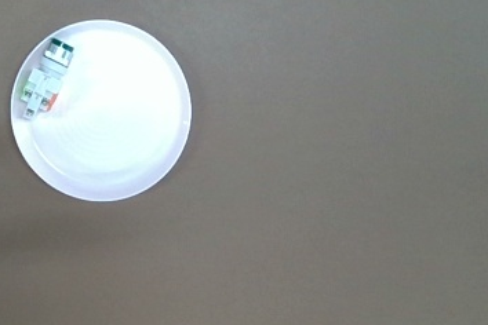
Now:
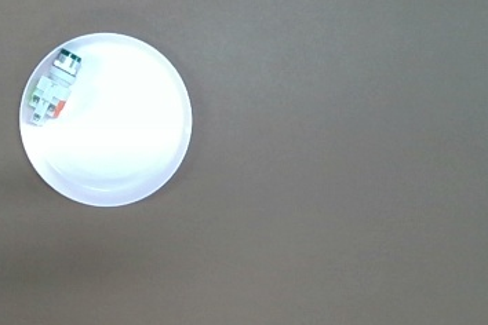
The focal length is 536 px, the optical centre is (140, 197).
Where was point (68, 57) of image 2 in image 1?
[59, 47]
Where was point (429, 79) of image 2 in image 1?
[428, 58]
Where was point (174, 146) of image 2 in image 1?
[172, 136]
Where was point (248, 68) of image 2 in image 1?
[247, 52]
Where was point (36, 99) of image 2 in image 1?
[28, 94]
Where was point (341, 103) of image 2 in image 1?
[341, 86]
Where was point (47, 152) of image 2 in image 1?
[41, 147]
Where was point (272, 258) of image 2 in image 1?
[273, 244]
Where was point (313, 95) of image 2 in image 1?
[313, 79]
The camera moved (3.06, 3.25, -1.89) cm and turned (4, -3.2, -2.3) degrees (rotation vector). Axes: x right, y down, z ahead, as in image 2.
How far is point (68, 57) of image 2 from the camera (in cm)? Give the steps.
Same point in image 1: (59, 47)
Lens distortion: small
Without the rotation = (59, 47) rotated by (-4, 3.2, 2.3) degrees = (96, 85)
Parallax in x = 96 - 68 = 28 px
Pixels from centre = 96 - 140 = -44 px
Depth = (focal length * move right - pixels from centre * move ahead) / parallax = (536 * 3.06 - (-44) * (-1.89)) / 28 = (1640.16 - 83.16) / 28 = 1557 / 28 = 55.6 cm
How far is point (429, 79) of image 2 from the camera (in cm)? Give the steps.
Same point in image 1: (428, 58)
Lens distortion: small
Without the rotation = (428, 58) rotated by (-4, 3.2, 2.3) degrees = (468, 106)
Parallax in x = 468 - 429 = 39 px
Pixels from centre = 468 - 140 = 328 px
Depth = (focal length * move right - pixels from centre * move ahead) / parallax = (536 * 3.06 - 328 * (-1.89)) / 39 = (1640.16 - (-619.92)) / 39 = 2260.08 / 39 = 58.0 cm
